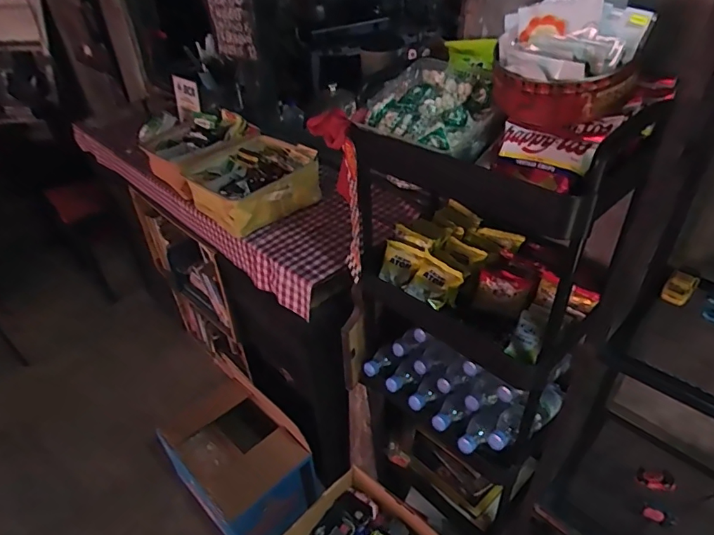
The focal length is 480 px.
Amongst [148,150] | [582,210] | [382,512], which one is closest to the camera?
[582,210]

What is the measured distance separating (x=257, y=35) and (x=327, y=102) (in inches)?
12.29

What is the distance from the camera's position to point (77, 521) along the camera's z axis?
1.470 metres

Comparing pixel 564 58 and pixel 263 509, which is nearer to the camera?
pixel 564 58

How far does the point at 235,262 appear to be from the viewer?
128.9cm

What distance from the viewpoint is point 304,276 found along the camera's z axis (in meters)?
1.083

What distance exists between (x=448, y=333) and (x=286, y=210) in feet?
1.792

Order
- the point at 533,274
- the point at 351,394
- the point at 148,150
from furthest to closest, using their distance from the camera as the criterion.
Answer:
the point at 148,150
the point at 351,394
the point at 533,274

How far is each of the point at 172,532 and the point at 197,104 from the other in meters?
1.443

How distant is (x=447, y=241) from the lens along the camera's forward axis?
39.40 inches

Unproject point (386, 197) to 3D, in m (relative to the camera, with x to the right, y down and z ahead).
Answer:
(0.079, -0.188, 1.293)

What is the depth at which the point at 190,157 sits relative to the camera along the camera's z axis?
4.515 feet

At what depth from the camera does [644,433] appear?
3.345 feet

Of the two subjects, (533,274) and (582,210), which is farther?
(533,274)

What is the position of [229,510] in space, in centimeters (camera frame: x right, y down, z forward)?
(-34.5, 65.7, 130.2)

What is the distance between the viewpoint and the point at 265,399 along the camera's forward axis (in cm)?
150.4

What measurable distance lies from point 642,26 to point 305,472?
4.262ft

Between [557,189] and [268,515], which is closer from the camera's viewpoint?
[557,189]

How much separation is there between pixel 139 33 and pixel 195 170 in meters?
1.516

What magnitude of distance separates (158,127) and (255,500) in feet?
4.041

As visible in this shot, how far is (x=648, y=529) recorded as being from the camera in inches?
42.89

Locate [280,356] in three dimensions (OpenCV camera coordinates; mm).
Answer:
(-235, 275, 1484)

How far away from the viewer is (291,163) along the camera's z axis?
4.194 feet
